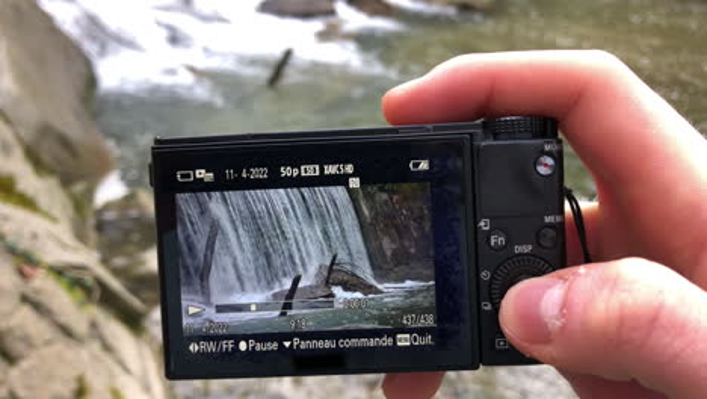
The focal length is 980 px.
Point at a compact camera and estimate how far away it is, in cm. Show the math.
Pixel: (354, 247)
Edge pixels: (160, 274), (562, 213)
Size in the image = √((562 − 160)² + (274 − 213)²) = 407 px
Actual size ≈ 10.1 cm
Depth = focal length × actual size / size in the image = 980 × 10.1 / 407 = 24.3 cm
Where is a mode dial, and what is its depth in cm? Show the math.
Pixel: (521, 127)
Edge pixels: (484, 127), (556, 127)
Size in the image = 556 − 484 = 72 px
Actual size ≈ 1.8 cm
Depth = focal length × actual size / size in the image = 980 × 1.8 / 72 = 24.5 cm
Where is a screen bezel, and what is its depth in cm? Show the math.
Pixel: (322, 358)
Edge pixels: (159, 256), (470, 277)
Size in the image = √((470 − 159)² + (277 − 256)²) = 312 px
Actual size ≈ 7.8 cm
Depth = focal length × actual size / size in the image = 980 × 7.8 / 312 = 24.5 cm
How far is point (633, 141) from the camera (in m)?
0.246
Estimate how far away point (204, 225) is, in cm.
24.3
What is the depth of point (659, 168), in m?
0.243
